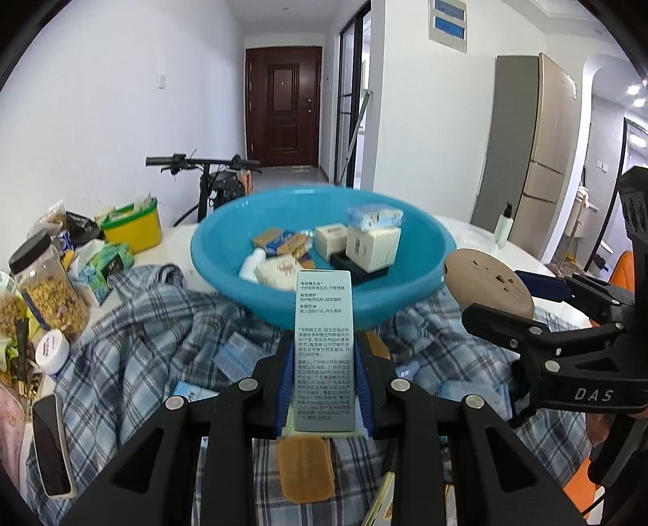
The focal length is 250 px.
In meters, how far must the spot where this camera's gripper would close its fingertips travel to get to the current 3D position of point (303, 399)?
0.038

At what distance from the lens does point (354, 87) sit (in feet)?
6.427

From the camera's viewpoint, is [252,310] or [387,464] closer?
[387,464]

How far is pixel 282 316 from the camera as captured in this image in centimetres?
24.3

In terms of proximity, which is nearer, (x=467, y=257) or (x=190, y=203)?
(x=467, y=257)

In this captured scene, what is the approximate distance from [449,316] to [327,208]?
0.287m

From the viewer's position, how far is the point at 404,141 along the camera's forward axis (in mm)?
1439

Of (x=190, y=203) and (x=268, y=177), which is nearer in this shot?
(x=190, y=203)

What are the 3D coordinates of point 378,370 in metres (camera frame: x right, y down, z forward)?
(0.021, 0.037, 0.089)

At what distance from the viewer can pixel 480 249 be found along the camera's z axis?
0.489 m

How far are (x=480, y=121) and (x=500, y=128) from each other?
165 mm

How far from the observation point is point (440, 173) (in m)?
1.597

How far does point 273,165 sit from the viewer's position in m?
3.953

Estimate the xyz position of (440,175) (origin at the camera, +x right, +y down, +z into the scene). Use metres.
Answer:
(0.869, -0.725, 1.605)

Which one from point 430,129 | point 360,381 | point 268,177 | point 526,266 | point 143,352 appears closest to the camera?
point 360,381

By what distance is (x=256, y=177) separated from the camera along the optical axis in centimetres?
353.7

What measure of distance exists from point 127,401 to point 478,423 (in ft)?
0.934

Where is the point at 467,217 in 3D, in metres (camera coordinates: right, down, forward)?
(1.243, -0.477, 1.854)

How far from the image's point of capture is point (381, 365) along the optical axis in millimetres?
92

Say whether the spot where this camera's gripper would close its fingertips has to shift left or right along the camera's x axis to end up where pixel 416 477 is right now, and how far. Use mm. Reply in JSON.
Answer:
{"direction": "right", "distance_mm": 22}

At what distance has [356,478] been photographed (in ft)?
0.505

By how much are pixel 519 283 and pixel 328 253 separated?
0.978 ft

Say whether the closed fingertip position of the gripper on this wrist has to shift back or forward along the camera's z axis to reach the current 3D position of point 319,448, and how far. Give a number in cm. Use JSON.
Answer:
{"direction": "forward", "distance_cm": 3.7}

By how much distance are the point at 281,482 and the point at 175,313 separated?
0.218 metres

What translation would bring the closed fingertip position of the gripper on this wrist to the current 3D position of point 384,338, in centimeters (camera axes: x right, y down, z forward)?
(7.3, 4.3, 15.6)

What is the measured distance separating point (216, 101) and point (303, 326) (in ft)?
8.506

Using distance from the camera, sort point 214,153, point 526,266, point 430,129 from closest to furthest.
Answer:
point 526,266
point 430,129
point 214,153
